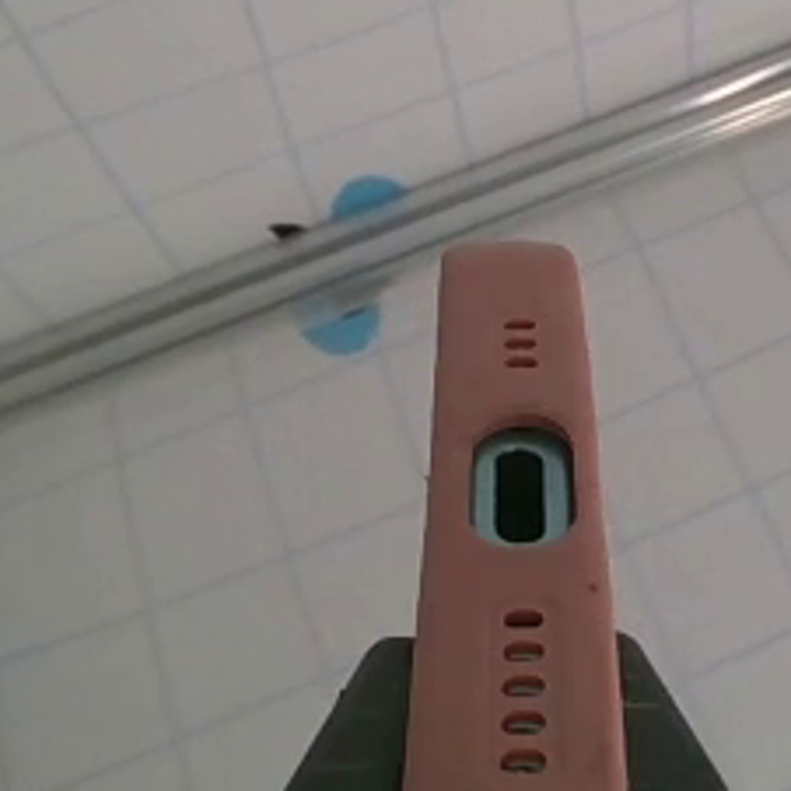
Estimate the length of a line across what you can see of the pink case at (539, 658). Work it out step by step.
Actual size ≈ 1.0 cm
Endpoints: (414, 658), (614, 658)
Size in pixels = 614 - 414 = 200 px
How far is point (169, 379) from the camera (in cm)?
80.4
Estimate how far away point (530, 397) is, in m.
0.090
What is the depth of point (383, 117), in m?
0.749
